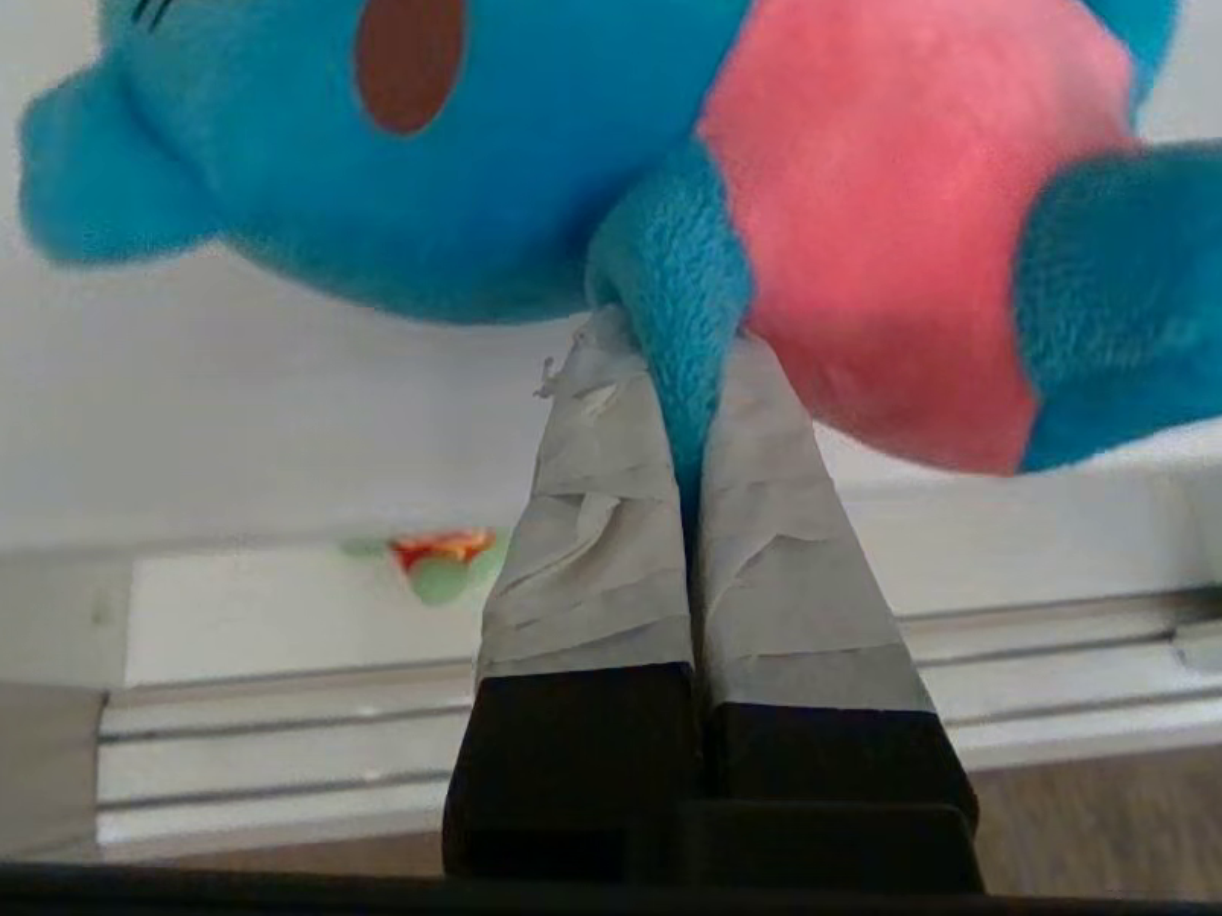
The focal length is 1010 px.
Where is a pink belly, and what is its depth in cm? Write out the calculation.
Position in the image: (924, 84)
Endpoints: (708, 102), (1025, 217)
Size in pixels = √((1025 − 708)² + (217 − 102)²) = 337 px
Physical size ≈ 3.7 cm
Depth = focal length × physical size ÷ size in pixels = 1010 × 3.7 ÷ 337 = 11.1 cm
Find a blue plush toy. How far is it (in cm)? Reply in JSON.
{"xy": [539, 69], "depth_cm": 11.5}
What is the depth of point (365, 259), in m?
0.123
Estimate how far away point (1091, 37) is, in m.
0.126
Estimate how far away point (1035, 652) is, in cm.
72.2
